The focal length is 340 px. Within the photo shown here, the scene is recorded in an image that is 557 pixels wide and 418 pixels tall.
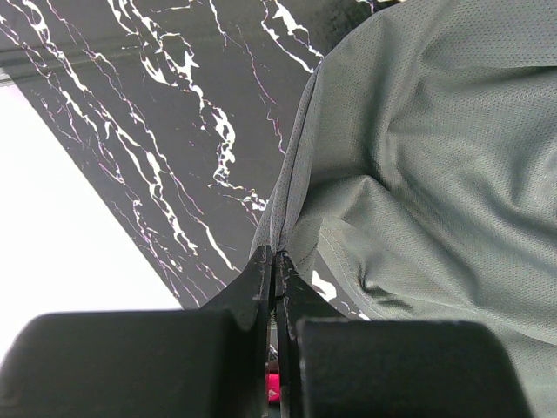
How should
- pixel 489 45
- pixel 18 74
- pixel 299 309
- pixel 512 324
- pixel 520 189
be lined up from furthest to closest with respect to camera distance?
pixel 18 74 > pixel 512 324 > pixel 520 189 > pixel 489 45 > pixel 299 309

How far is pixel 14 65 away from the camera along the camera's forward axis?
1.236 ft

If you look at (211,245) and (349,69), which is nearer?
(349,69)

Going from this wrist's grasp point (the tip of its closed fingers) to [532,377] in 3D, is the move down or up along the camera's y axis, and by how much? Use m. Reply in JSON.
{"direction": "down", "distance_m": 0.089}

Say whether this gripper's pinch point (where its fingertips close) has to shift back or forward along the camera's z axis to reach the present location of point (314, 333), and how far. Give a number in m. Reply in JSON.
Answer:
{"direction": "back", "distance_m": 0.116}

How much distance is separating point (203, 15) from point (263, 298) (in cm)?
20.5

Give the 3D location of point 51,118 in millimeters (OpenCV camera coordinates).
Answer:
(-265, -109, 390)

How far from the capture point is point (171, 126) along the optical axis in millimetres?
288

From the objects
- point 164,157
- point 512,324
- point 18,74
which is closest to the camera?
point 512,324

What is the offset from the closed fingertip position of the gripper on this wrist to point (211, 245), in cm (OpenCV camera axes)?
(-6.7, 1.4, 19.3)

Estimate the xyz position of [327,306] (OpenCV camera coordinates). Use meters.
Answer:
(0.012, 0.023, 0.084)

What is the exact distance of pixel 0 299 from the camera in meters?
0.37

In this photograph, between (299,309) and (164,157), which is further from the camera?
(164,157)

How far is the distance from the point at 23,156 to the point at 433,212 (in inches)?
18.75

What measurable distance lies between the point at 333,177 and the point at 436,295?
0.343 ft

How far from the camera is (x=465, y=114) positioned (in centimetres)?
16.8

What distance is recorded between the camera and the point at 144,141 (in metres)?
0.32

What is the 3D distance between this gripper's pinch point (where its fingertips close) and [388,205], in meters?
0.09

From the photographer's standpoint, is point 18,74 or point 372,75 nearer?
point 372,75

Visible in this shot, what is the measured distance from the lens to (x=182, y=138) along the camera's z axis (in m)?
0.29

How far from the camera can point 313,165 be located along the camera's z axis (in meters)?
0.21

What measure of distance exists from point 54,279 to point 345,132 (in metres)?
0.40

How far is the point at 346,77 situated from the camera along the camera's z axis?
18.1cm

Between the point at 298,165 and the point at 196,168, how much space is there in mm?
154

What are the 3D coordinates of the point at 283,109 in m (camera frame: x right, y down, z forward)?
(0.002, -0.067, 0.222)

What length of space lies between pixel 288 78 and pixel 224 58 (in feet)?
0.17

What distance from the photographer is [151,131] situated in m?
0.30
